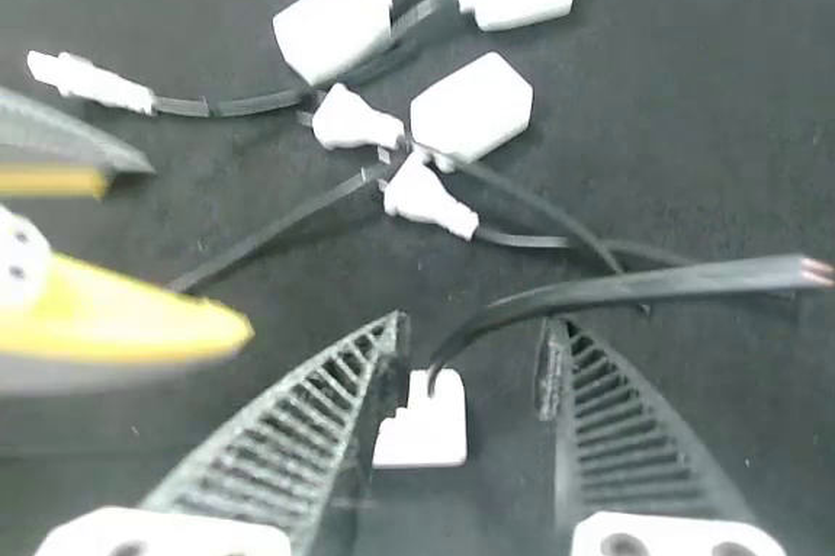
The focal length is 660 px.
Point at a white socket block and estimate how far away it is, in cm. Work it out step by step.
Location: (479, 105)
Edge pixels: (421, 143), (524, 79)
Span in the image = √((524 − 421)² + (143 − 79)²) = 121 px
Real span ≈ 5.2 cm
Distance from the camera = focal length × real span ÷ span in the image = 660 × 5.2 ÷ 121 = 28.4 cm
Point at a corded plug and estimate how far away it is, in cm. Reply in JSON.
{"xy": [417, 198], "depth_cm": 27.0}
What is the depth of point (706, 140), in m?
0.286
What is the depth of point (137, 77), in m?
0.311
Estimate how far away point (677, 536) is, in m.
0.078
